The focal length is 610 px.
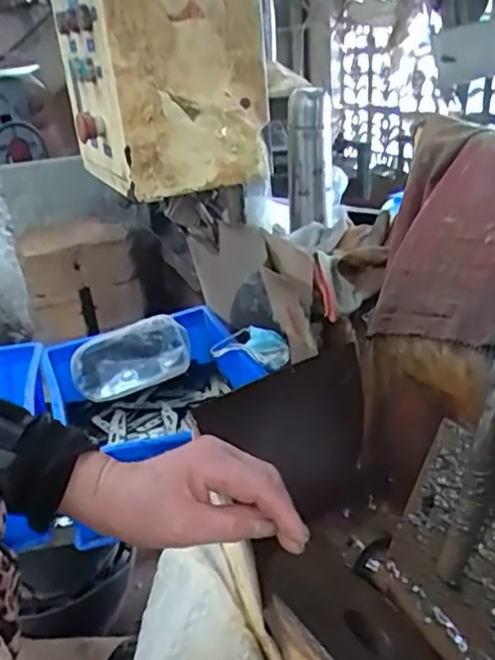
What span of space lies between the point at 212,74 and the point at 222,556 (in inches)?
21.75

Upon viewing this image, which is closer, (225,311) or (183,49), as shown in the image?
(183,49)

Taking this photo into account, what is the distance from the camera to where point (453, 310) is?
0.558 metres

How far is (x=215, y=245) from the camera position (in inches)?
37.34

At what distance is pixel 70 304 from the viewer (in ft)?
7.816

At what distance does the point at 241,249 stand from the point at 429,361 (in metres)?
0.391

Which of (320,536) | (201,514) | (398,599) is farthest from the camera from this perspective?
(320,536)

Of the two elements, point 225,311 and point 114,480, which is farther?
point 225,311

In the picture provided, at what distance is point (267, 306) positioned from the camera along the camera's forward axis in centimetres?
89.7

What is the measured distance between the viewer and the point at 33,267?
2.388 meters

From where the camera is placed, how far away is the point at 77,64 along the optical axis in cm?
84.1

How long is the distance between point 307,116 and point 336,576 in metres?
0.614

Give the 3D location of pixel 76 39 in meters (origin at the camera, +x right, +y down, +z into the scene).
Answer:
(-0.226, -0.384, 0.815)

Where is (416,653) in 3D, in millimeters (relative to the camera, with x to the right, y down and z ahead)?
(150, 287, 543)

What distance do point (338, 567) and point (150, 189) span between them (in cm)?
49.3

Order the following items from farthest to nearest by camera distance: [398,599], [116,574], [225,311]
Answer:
[116,574], [225,311], [398,599]

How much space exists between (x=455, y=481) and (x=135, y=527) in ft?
1.025

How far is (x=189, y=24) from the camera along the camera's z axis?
0.726 meters

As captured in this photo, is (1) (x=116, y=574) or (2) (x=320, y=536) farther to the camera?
(1) (x=116, y=574)

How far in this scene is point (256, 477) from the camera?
383 millimetres

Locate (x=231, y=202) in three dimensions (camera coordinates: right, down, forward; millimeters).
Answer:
(-26, -205, 984)

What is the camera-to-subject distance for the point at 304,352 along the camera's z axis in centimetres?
77.0

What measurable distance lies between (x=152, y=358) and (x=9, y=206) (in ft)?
5.828
